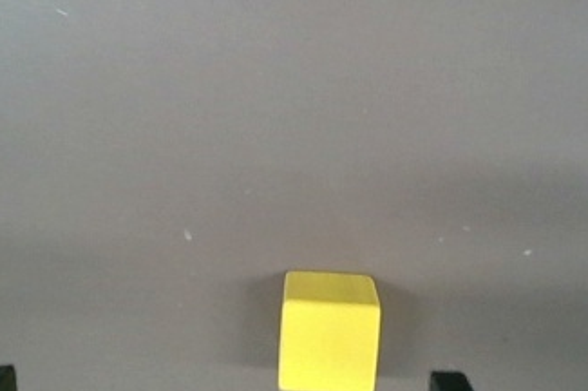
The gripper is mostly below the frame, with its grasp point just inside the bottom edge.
Input: The block within 40 cm of the fingers' ends?
(A) No
(B) Yes
Output: B
